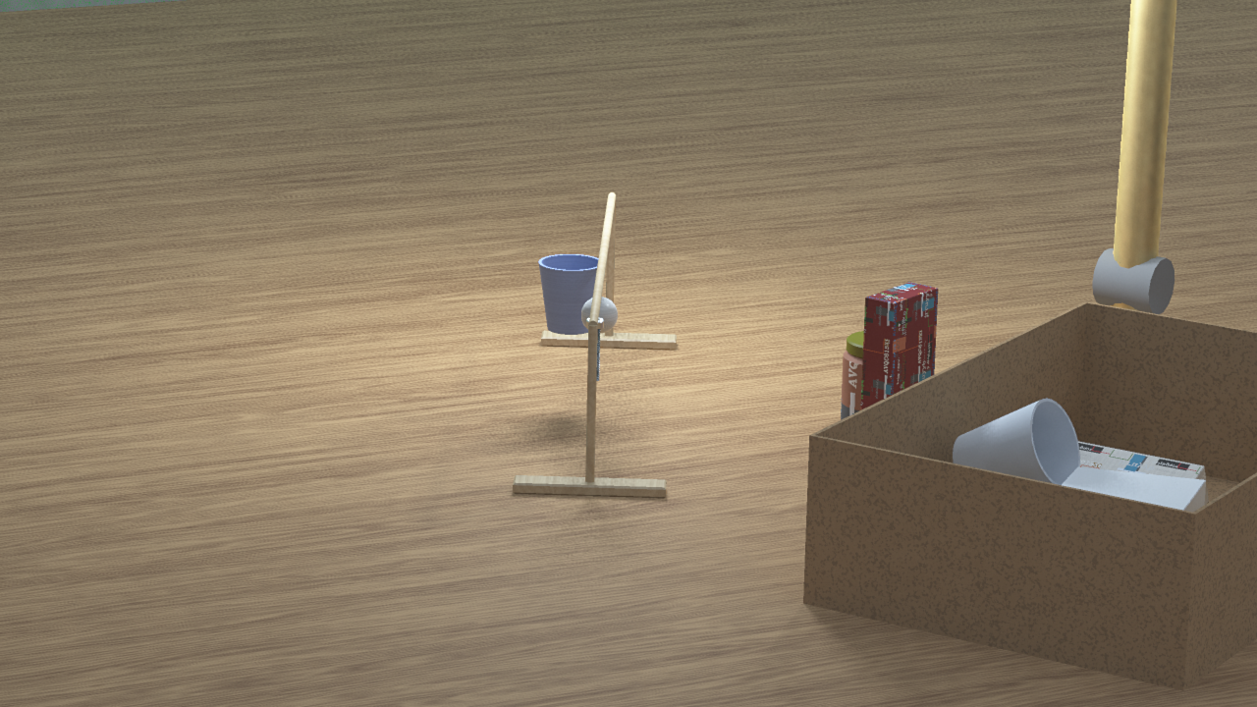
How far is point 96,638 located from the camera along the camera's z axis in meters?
3.568

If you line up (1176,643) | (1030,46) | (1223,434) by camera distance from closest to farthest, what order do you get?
(1176,643) < (1223,434) < (1030,46)

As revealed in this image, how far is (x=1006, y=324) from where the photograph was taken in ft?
15.362

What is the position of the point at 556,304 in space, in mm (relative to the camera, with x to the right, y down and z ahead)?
(-80, -54, 4234)

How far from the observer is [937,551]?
3.608 meters

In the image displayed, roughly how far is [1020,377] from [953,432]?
0.499 ft

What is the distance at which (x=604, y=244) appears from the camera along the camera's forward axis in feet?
14.004

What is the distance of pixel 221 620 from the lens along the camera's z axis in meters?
3.624

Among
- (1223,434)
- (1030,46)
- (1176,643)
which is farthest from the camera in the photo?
(1030,46)

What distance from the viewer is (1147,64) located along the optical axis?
4.300 meters

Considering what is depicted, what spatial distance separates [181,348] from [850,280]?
88.9 centimetres

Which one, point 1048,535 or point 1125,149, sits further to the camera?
point 1125,149

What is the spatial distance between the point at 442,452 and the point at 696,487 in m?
0.292

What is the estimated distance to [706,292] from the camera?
479.7cm

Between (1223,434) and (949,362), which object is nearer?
(1223,434)

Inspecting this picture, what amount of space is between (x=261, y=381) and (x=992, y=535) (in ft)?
3.665

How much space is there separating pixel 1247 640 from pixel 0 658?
45.79 inches

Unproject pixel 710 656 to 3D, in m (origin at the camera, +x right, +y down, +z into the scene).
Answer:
(0.076, 0.281, 3.559)

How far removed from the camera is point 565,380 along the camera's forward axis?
4.411 metres

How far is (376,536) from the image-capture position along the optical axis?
3.866 m

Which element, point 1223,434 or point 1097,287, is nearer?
point 1223,434

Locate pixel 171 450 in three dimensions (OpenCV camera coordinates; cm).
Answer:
(-49.2, 10.4, 412.6)

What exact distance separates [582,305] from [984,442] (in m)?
0.593
